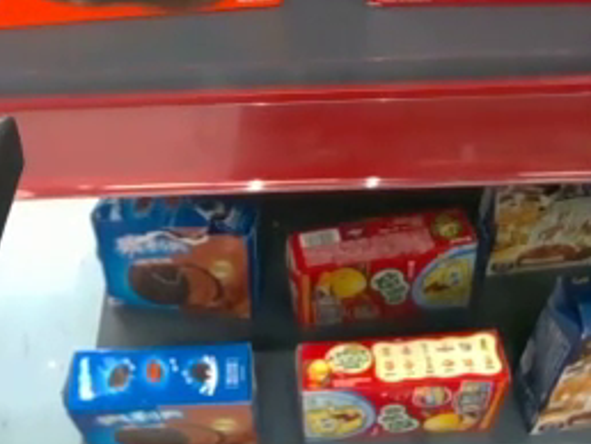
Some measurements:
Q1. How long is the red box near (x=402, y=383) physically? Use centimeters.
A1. 13.9 centimeters

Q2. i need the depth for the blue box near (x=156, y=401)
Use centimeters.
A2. 50.3 centimeters

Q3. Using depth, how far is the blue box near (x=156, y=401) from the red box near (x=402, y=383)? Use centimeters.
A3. 16.5 centimeters

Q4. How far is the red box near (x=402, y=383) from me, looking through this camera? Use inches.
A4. 19.8 inches

